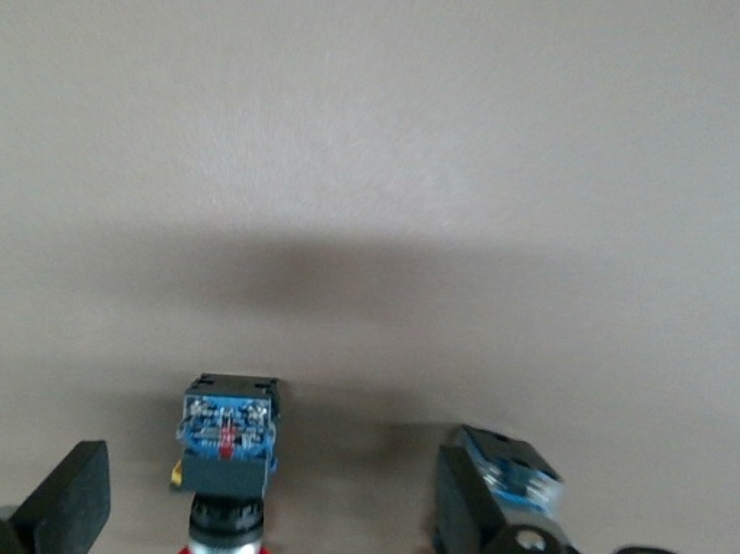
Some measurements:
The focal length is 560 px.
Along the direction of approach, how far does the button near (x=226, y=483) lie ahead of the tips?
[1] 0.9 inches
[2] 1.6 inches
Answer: 2
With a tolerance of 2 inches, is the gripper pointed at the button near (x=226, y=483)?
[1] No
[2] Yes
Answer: 2
